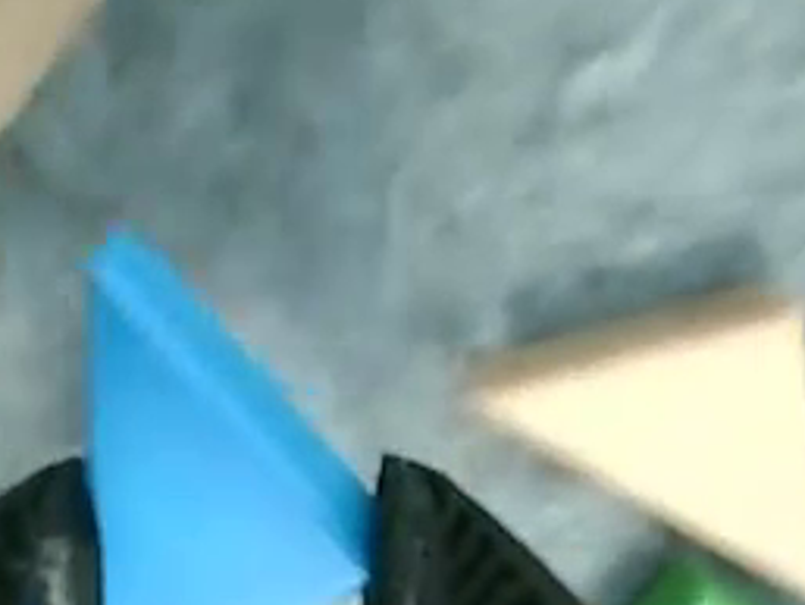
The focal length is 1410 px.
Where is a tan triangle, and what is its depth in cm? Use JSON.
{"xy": [684, 434], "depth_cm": 14.0}
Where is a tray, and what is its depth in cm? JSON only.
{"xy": [36, 23], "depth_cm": 12.6}
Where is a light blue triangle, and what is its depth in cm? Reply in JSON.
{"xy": [192, 465], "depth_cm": 11.3}
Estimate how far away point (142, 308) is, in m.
0.110
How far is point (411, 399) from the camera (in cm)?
14.6
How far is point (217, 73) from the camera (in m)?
0.135
